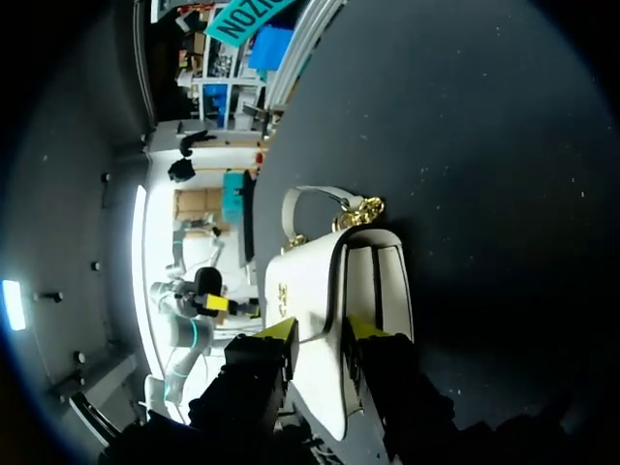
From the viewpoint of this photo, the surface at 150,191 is 100.7 inches away.
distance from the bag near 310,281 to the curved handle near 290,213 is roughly 7.4 inches
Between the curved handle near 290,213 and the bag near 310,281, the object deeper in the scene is the curved handle.
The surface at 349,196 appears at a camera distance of 6.3 inches.
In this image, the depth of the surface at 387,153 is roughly 5.0 inches.
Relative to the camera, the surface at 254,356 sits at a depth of 2.7 inches.
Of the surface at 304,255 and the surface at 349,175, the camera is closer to the surface at 304,255.
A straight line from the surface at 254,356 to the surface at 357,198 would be 5.0 inches long.
